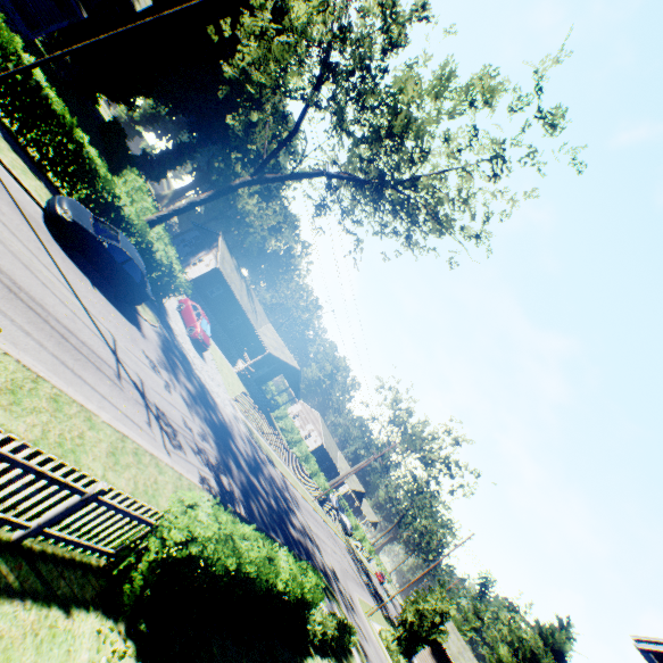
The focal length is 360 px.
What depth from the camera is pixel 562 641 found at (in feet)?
151

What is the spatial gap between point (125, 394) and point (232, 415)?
47.7 ft

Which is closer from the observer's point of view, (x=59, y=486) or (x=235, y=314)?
(x=59, y=486)

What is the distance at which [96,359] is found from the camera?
34.2ft

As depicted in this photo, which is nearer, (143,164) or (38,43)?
(38,43)

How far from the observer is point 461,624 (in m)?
70.9

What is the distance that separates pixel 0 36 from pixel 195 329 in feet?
55.8

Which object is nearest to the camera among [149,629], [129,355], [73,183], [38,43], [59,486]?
[59,486]

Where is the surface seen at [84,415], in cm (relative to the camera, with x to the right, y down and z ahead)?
(-552, 188, 813)

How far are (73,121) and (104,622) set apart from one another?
17597mm

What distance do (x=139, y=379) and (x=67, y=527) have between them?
7.87 metres

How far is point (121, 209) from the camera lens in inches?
687

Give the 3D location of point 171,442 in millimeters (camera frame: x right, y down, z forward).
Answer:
(-5407, 3755, 12249)

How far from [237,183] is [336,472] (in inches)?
2528

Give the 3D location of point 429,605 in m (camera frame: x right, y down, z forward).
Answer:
(8.51, 23.96, 31.82)

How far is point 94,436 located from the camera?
317 inches

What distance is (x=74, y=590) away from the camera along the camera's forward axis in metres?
5.49

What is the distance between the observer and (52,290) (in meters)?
10.3

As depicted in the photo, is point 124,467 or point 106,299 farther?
point 106,299

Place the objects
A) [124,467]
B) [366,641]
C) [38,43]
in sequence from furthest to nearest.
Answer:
[38,43] → [366,641] → [124,467]

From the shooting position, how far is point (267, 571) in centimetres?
843

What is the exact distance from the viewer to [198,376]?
21.7 metres

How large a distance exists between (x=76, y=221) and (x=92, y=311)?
3451 millimetres
